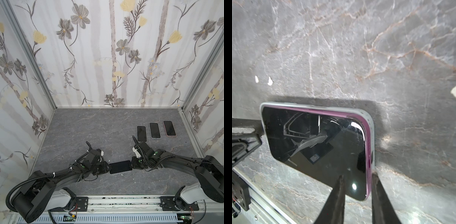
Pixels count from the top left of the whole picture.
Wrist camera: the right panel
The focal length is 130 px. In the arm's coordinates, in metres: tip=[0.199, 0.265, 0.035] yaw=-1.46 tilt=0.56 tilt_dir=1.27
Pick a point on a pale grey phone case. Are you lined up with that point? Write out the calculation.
Pale grey phone case: at (370, 120)
Where the gripper would land: (362, 174)
Offset right in the image ≈ 0.000 m
Offset up in the image ≈ 0.038 m
Image right, in the arm's axes = (cos(yaw), sin(yaw)) = (cos(-1.46), sin(-1.46)) = (0.111, -0.994)
Image up, in the arm's axes = (-sin(yaw), cos(yaw)) = (0.994, 0.111)
Move = offset right · image right + offset up · image up = 0.000 · (0.111, -0.994) + 0.038 · (0.994, 0.111) = (0.038, 0.004) m
Target = tip + move = (0.199, 0.265) + (0.038, 0.004) = (0.237, 0.269) m
Length of the move = √(0.038² + 0.004²) = 0.038 m
Lined up (within 0.02 m)? 0.038 ≥ 0.02, so no
